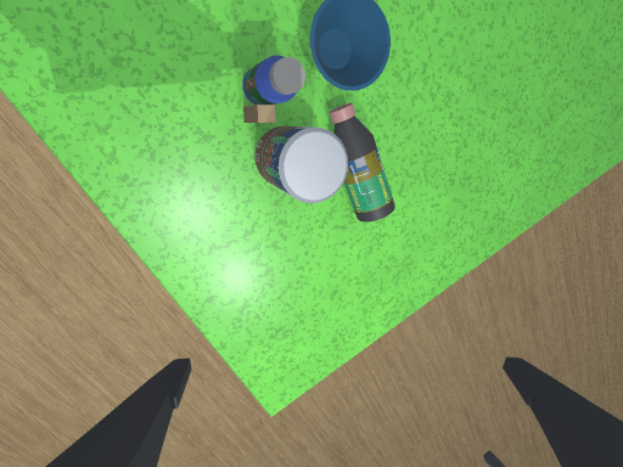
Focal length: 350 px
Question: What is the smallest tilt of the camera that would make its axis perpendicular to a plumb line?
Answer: About 63°

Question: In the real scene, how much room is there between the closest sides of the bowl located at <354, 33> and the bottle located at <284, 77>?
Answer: About 3.0 cm

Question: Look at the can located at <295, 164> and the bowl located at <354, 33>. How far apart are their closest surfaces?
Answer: About 5.5 cm

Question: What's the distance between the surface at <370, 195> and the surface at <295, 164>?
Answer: About 14.2 cm

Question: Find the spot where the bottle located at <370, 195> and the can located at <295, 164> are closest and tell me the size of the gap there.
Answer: About 2.1 cm

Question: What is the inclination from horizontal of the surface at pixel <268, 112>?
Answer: About 1°

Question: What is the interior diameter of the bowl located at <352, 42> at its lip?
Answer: About 8.9 cm

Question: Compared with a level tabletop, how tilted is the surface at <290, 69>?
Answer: About 0°

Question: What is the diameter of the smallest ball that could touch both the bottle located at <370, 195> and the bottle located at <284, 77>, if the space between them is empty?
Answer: About 6.0 cm

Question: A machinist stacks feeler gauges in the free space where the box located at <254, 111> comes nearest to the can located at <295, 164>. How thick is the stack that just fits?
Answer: About 1.3 cm

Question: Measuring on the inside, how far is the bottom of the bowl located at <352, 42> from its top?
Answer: About 4.3 cm

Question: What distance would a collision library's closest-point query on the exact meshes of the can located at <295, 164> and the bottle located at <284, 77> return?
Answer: About 2.7 cm

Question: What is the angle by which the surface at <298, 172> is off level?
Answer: About 0°

